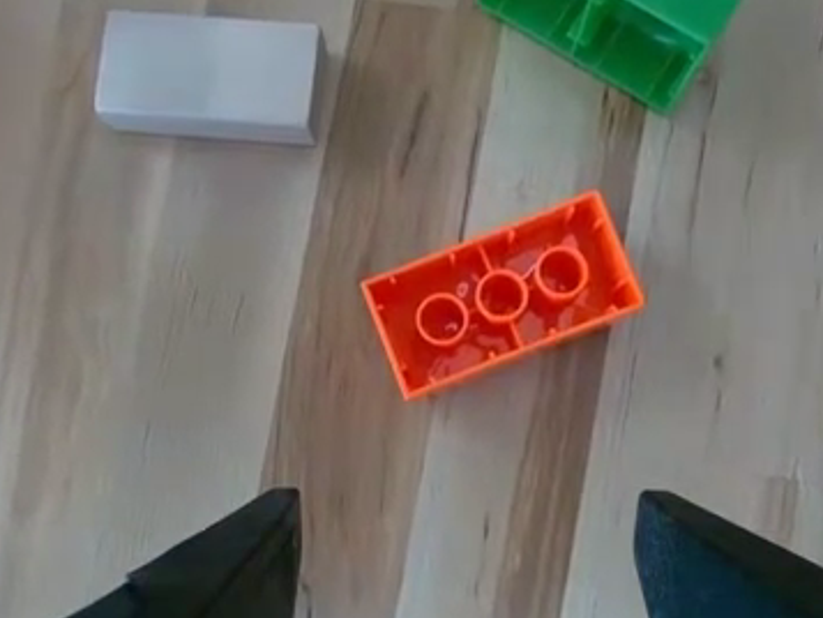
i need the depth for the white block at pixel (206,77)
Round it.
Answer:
8 inches.
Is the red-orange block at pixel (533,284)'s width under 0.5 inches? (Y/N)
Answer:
N.
